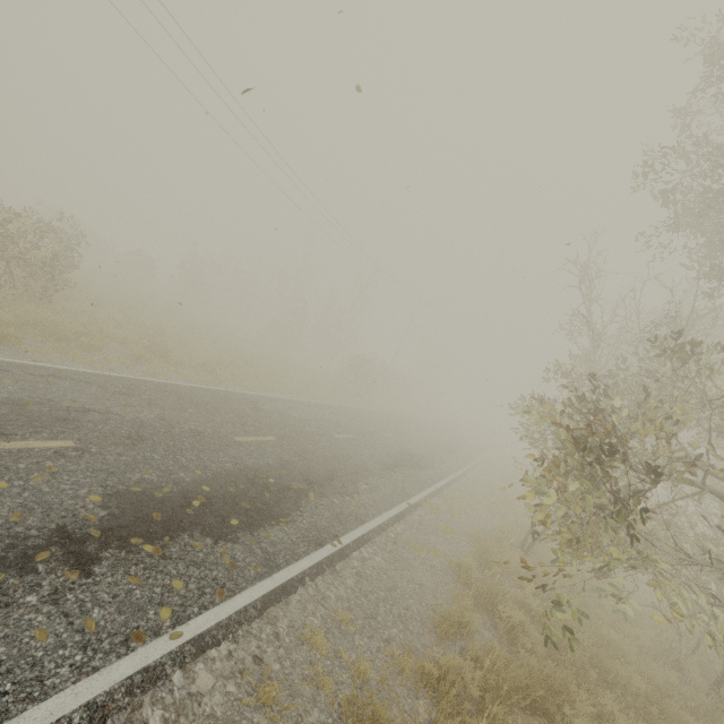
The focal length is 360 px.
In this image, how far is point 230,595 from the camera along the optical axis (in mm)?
4504

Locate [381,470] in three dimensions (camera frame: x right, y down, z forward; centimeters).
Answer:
(67, 365, 1223)

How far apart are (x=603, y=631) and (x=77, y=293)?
22607 mm

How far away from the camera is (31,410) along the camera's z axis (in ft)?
19.8

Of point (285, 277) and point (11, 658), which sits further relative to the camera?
point (285, 277)

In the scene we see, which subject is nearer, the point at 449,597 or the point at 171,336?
the point at 449,597

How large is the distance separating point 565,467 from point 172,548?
5.57 meters

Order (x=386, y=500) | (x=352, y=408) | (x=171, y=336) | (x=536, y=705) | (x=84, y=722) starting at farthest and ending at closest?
(x=352, y=408)
(x=171, y=336)
(x=386, y=500)
(x=536, y=705)
(x=84, y=722)

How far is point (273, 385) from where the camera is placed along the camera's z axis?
17672 millimetres

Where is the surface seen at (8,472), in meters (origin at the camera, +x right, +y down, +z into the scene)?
(-4.44, 1.39, 4.55)

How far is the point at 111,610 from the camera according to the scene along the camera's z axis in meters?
3.62

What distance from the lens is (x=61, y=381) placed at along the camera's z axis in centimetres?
760

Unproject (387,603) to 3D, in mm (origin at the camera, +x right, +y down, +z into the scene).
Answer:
(427, 4053, 6074)

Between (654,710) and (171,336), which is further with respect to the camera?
(171,336)

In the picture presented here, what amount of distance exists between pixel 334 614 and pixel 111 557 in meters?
3.07

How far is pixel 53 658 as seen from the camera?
303 centimetres

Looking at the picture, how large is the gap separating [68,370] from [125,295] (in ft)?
48.1

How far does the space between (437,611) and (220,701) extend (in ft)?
12.2

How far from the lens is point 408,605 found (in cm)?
629

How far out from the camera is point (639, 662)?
27.2 ft

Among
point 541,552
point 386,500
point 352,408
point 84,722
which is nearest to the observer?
point 84,722

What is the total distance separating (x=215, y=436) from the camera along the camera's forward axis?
845cm
